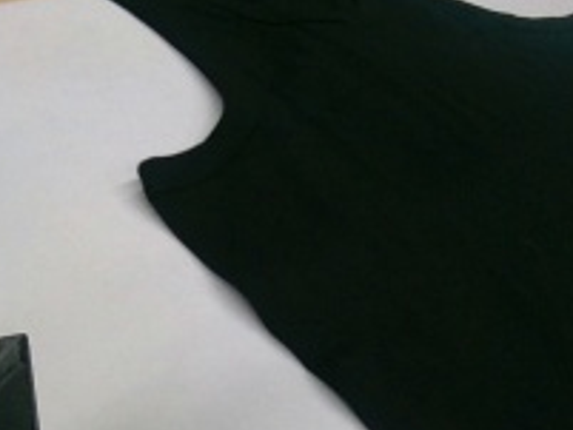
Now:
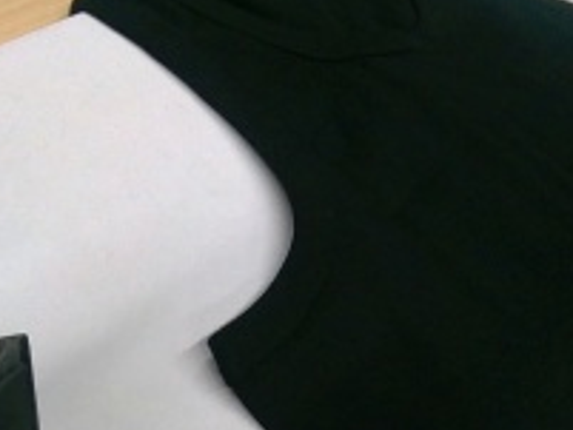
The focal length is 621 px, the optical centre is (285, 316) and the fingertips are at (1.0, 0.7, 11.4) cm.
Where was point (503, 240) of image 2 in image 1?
[394, 138]
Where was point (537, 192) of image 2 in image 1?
[430, 113]
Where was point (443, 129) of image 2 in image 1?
[359, 71]
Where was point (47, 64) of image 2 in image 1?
[52, 13]
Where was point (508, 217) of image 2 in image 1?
[402, 125]
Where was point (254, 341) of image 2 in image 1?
[178, 176]
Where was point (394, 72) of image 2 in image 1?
[326, 34]
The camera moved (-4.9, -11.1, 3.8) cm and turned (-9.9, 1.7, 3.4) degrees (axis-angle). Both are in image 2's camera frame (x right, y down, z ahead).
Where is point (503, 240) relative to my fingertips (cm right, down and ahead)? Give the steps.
Same point in image 1: (394, 138)
Lens distortion: small
Corrected for the turn = (394, 138) rotated by (9.9, -1.7, -3.4) degrees = (367, 10)
Parallax in y = 10 − 240 = -230 px
Pixels from centre = 10 − 316 = -306 px
Depth = (focal length × move down − pixels from centre × move ahead) ÷ parallax = (621 × (-11.1) − (-306) × 3.8) ÷ (-230) = (-6893.1 − (-1162.8)) ÷ (-230) = -5730.3 ÷ (-230) = 24.9 cm
Right of the camera = (x − centre x) × depth ÷ focal length = (503 − 285) × 24.9 ÷ 621 = 8.7 cm
Down from the camera = (y − centre y) × depth ÷ focal length = (240 − 316) × 24.9 ÷ 621 = -3.0 cm
From the fingertips = (right, down, depth) − fingertips = (8.7, -3.0, 24.9) − (1.0, 0.7, 11.4) = (7.7, -3.7, 13.5) cm
Between the fingers? no
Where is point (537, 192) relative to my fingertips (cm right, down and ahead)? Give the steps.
Same point in image 1: (430, 113)
Lens distortion: small
Corrected for the turn = (430, 113) rotated by (9.9, -1.7, -3.4) degrees = (405, -21)
Parallax in y = -21 − 192 = -213 px
Pixels from centre = -21 − 316 = -337 px
Depth = (focal length × move down − pixels from centre × move ahead) ÷ parallax = (621 × (-11.1) − (-337) × 3.8) ÷ (-213) = (-6893.1 − (-1280.6)) ÷ (-213) = -5612.5 ÷ (-213) = 26.3 cm
Right of the camera = (x − centre x) × depth ÷ focal length = (537 − 285) × 26.3 ÷ 621 = 10.7 cm
Down from the camera = (y − centre y) × depth ÷ focal length = (192 − 316) × 26.3 ÷ 621 = -5.3 cm
From the fingertips = (right, down, depth) − fingertips = (10.7, -5.3, 26.3) − (1.0, 0.7, 11.4) = (9.7, -6.0, 14.9) cm
Between the fingers? no
